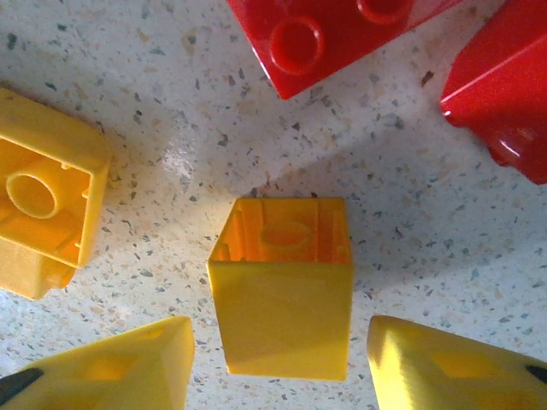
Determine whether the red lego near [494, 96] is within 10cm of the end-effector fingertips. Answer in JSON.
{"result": true}
